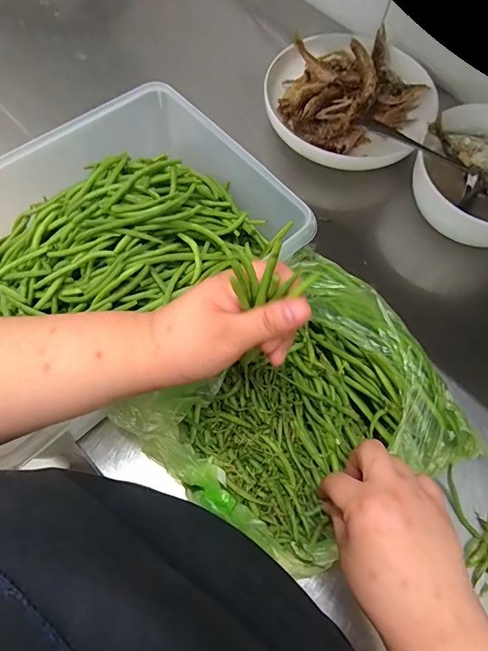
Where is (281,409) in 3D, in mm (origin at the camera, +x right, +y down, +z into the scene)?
(35, 79, 392)

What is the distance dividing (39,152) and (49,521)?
381mm

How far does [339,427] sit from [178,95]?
1.311ft

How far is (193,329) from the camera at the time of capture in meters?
0.268

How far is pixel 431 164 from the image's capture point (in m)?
0.536

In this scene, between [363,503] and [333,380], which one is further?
[333,380]

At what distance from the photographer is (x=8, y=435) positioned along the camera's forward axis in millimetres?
284

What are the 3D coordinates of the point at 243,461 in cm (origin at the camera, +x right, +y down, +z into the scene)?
(0.0, 12.2, 37.3)

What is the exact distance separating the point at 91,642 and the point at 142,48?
774 millimetres

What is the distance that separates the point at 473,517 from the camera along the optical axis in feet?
1.305

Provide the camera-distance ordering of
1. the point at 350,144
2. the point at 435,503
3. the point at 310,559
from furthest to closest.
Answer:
the point at 350,144 → the point at 310,559 → the point at 435,503

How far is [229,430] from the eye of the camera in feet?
1.248

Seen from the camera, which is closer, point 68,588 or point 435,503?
point 68,588

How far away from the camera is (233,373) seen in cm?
39.5

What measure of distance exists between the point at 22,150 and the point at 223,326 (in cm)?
31.4

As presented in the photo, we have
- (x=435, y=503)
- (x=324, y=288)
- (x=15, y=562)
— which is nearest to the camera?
(x=15, y=562)

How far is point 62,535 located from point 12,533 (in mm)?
21

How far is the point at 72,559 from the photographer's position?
180 millimetres

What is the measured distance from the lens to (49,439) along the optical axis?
31.7 cm

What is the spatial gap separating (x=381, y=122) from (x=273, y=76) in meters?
0.164

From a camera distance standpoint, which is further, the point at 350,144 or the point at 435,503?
the point at 350,144

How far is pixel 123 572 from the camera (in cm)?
18.8

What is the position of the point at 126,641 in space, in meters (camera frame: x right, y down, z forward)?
(-0.047, 0.125, 0.164)
